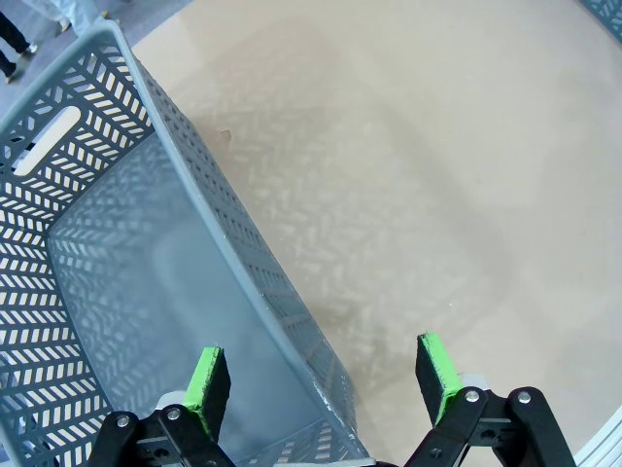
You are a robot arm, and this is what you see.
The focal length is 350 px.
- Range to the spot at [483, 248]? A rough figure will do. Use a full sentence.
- Looking through the camera, the spot at [483, 248] is about 23 centimeters away.
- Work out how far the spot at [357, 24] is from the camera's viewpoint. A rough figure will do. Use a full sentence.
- The depth of the spot at [357, 24] is 28 centimeters.
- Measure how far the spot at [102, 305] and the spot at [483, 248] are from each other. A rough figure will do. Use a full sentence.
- The distance of the spot at [102, 305] from the spot at [483, 248] is about 32 centimeters.
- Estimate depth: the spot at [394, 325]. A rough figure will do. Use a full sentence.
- The spot at [394, 325] appears at a camera distance of 24 centimeters.
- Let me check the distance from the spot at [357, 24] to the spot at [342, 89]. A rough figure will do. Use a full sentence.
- The vector from the spot at [357, 24] to the spot at [342, 89] has a length of 8 centimeters.
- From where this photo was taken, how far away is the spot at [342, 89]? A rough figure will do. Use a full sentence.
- Seen from the camera, the spot at [342, 89] lies at a depth of 27 centimeters.
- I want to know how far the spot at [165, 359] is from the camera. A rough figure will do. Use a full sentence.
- Looking through the camera, the spot at [165, 359] is about 25 centimeters away.
